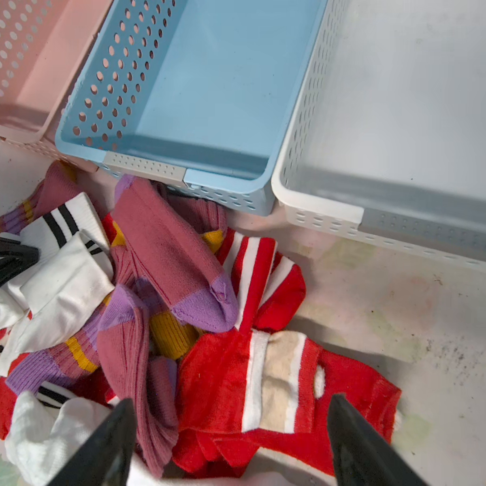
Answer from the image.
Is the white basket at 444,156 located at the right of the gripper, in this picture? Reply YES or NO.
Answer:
YES
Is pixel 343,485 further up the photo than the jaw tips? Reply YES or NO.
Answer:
NO
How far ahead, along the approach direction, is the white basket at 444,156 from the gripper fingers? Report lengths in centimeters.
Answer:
~20.1 centimeters
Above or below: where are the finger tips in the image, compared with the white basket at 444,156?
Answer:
below
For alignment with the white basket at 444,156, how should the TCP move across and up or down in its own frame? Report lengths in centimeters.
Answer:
right 20.0 centimeters and up 4.9 centimeters
